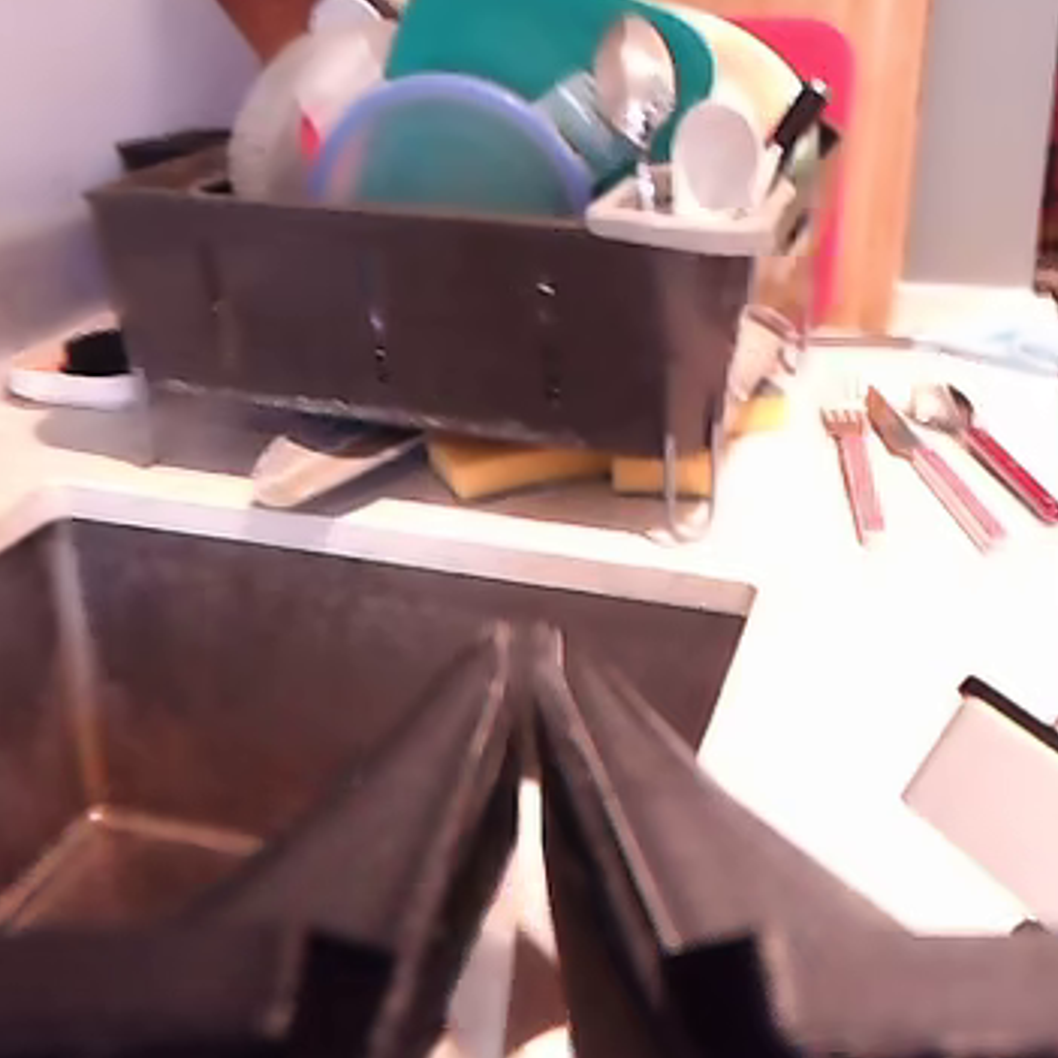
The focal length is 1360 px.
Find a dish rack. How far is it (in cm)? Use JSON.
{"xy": [522, 330], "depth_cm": 63.7}
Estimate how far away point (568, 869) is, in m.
0.105
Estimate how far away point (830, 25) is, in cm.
94.4
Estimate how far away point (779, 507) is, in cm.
69.9
